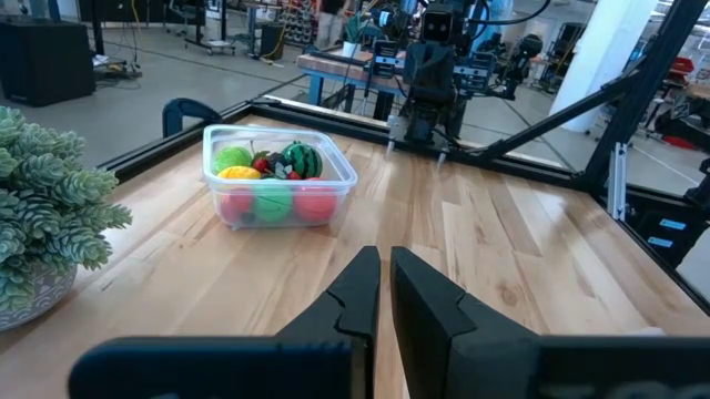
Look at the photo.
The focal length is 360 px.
Would the red ball @ (314,204) make it through a 100 millimeters-wide passage?
a. Yes
b. No
a. Yes
